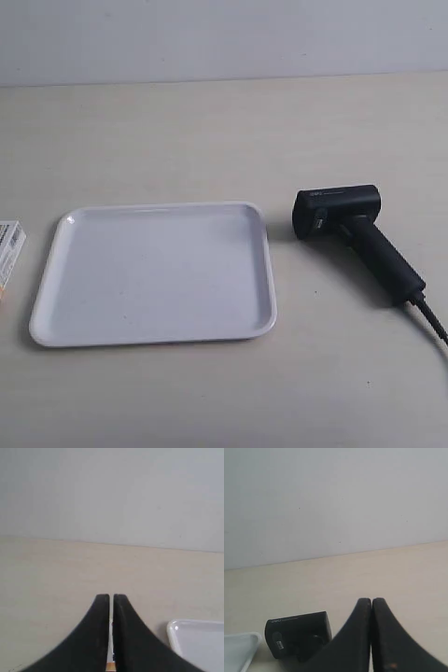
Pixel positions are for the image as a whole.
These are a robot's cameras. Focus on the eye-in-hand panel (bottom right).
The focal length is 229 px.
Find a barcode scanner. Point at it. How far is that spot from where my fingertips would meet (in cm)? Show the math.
Where the fingertips would meet: at (369, 611), depth: about 12.0 cm
Barcode scanner: at (298, 632), depth: about 35.9 cm
Ahead = object depth - fingertip depth = 35.9 - 12.0 = 23.9 cm
Right of the fingertips: about -11.0 cm
Down from the fingertips: about 9.5 cm
Total distance = sqrt(ahead^2 + right^2 + down^2) = sqrt(23.9^2 + (-11.0)^2 + 9.5^2) = 28.0 cm
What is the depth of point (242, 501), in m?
0.593
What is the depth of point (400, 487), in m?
0.599
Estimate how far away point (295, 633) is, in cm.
35.9
